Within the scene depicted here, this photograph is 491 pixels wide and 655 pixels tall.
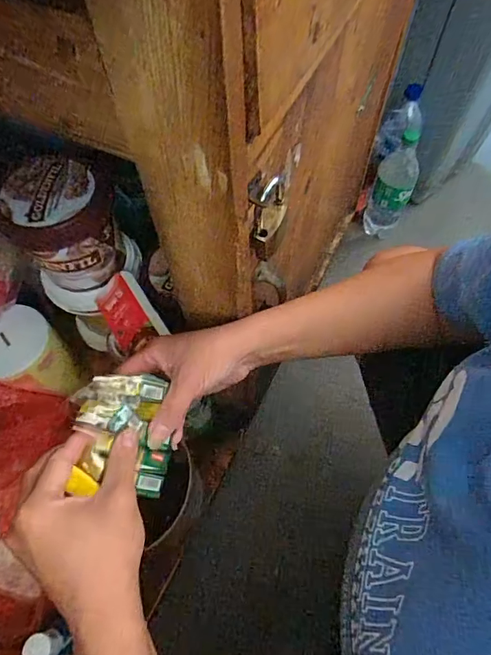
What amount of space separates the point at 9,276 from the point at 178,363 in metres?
0.34

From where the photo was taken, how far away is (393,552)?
1.072 feet

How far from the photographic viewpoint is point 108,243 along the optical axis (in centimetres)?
54.5

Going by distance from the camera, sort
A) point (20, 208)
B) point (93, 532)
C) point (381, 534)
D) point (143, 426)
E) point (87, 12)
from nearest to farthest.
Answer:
point (87, 12) → point (93, 532) → point (381, 534) → point (143, 426) → point (20, 208)

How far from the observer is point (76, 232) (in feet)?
1.62

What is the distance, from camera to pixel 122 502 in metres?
0.33

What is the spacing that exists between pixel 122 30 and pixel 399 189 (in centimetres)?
79.3

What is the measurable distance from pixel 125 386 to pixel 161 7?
268 millimetres

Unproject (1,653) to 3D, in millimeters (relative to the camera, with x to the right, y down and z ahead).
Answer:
(-326, 435, 600)

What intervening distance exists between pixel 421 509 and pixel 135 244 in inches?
19.13

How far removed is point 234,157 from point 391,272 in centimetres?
26.6

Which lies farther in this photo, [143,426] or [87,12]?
[143,426]

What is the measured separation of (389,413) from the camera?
1.879 ft

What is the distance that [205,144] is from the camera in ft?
0.87

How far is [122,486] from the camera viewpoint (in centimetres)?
33.4

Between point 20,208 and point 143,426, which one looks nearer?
point 143,426

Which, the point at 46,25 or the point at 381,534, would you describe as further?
the point at 381,534

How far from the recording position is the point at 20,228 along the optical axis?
47.8 centimetres

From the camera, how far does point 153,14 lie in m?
0.21

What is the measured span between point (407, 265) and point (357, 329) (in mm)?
92

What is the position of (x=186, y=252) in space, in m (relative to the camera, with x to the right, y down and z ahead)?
(-0.052, -0.066, 0.386)

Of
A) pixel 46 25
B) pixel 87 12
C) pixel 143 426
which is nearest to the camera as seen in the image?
pixel 87 12

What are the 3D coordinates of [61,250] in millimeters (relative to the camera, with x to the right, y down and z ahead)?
(-205, -87, 499)
